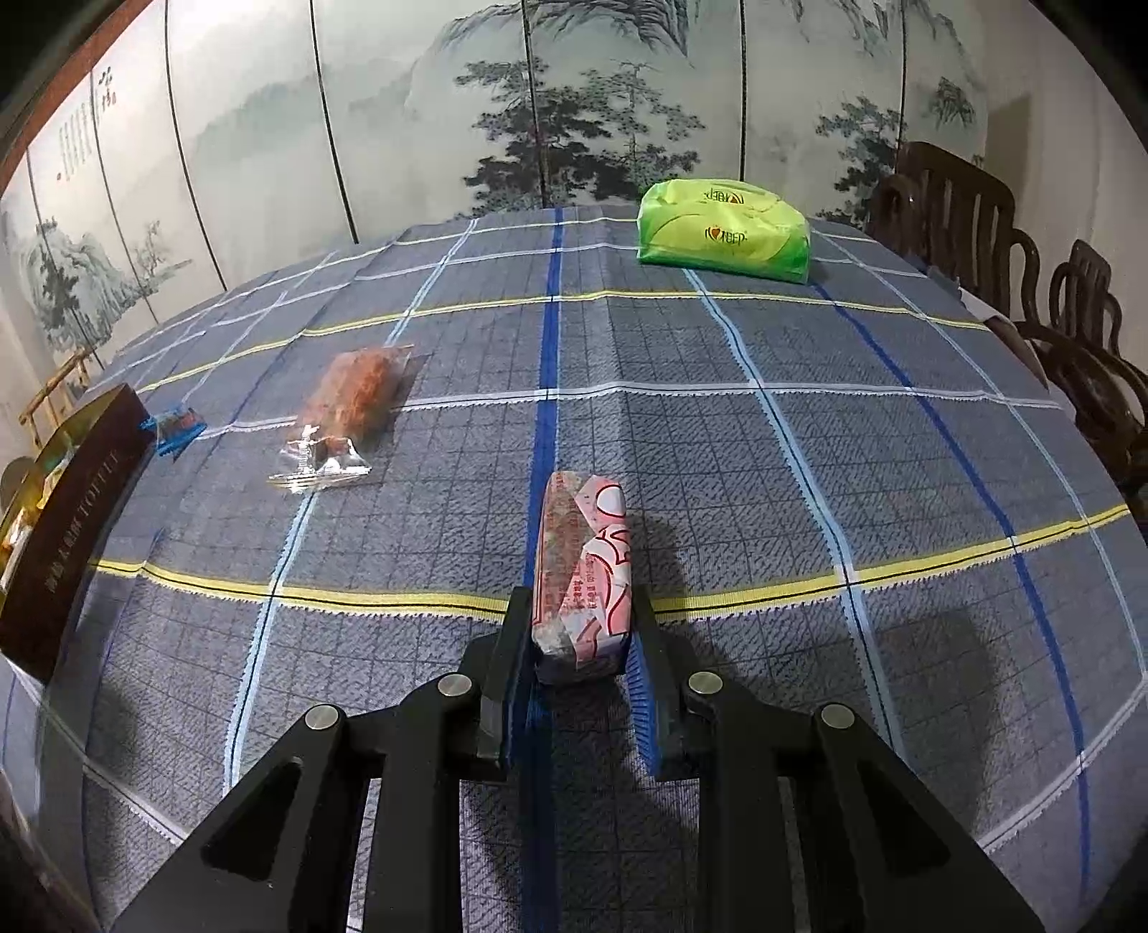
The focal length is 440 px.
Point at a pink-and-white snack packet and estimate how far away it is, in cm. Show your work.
Location: (580, 629)
Edges: (534, 576), (630, 580)
Span in pixels = √((630 - 534)² + (580 - 576)²) = 96 px
Real span ≈ 2.2 cm
Depth = focal length · real span / span in pixels = 440 · 2.2 / 96 = 10.1 cm
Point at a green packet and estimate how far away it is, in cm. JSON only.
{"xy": [719, 224], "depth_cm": 27.6}
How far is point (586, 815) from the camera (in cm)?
8.9
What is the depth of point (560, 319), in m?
0.256
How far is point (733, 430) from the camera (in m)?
0.181
